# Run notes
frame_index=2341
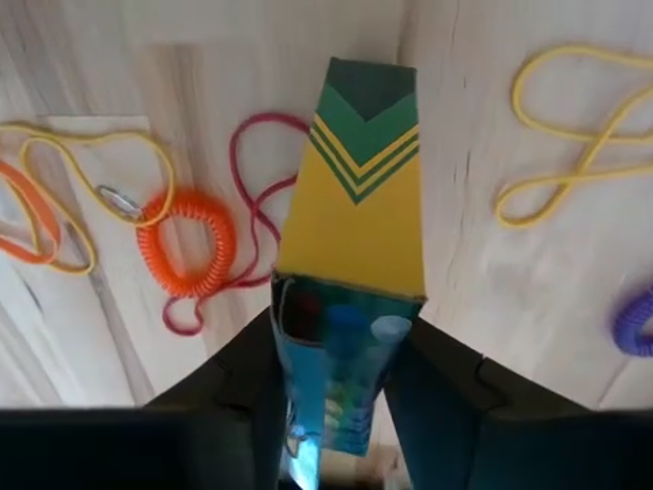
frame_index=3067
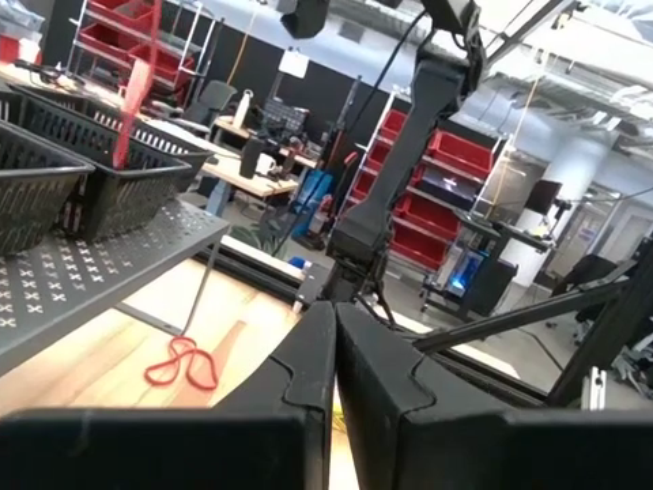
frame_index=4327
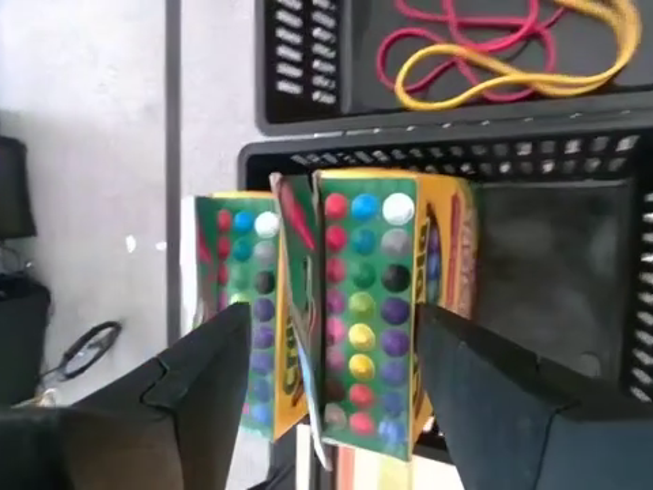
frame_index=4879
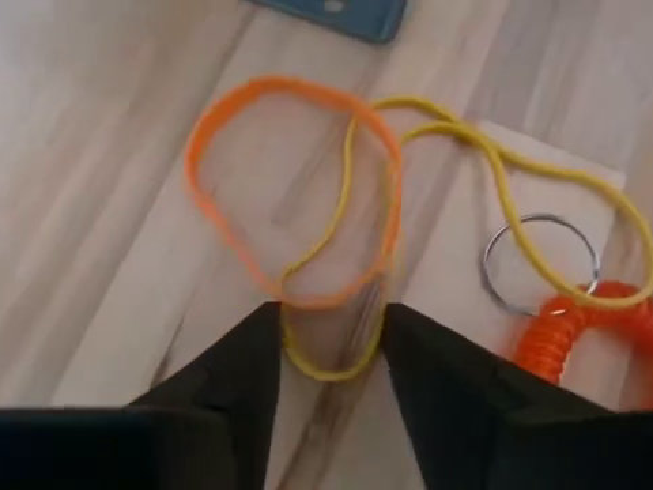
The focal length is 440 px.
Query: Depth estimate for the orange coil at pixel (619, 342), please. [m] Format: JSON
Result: {"value_m": 0.099}
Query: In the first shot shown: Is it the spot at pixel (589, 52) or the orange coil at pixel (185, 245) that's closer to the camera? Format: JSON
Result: {"value": "spot at pixel (589, 52)"}
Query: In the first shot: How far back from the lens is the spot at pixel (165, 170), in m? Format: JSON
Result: {"value_m": 0.180}
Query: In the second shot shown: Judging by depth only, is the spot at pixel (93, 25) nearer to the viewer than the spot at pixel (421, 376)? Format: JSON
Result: {"value": false}
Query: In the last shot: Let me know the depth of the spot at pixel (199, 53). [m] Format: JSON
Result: {"value_m": 0.108}
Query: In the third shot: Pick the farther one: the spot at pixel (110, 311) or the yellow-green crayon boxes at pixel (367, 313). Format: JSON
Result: {"value": "spot at pixel (110, 311)"}
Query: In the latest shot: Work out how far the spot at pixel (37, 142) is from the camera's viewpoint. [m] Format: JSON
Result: {"value_m": 0.102}
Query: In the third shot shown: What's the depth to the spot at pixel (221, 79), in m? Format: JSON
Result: {"value_m": 1.445}
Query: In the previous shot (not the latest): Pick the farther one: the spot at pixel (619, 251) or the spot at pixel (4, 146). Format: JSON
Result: {"value": "spot at pixel (4, 146)"}
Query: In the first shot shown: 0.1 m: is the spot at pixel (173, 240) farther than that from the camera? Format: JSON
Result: {"value": true}
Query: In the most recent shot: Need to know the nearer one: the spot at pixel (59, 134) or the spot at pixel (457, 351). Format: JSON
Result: {"value": "spot at pixel (457, 351)"}
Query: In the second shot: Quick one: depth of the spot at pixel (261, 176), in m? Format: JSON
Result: {"value_m": 2.084}
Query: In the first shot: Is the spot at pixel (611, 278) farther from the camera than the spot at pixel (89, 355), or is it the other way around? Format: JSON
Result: {"value": "spot at pixel (89, 355)"}
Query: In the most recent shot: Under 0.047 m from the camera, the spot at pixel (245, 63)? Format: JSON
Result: {"value": false}
